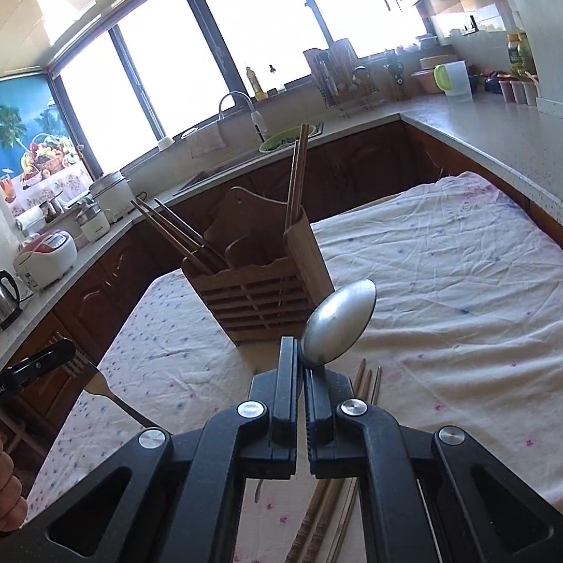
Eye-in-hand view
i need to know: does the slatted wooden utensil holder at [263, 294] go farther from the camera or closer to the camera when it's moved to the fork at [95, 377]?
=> closer
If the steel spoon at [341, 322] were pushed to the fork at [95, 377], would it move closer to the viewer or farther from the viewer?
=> farther
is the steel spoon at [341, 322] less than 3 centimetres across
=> yes
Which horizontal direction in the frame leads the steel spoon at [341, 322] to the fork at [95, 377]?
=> left
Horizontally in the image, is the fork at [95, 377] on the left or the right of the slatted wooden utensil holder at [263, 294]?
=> left
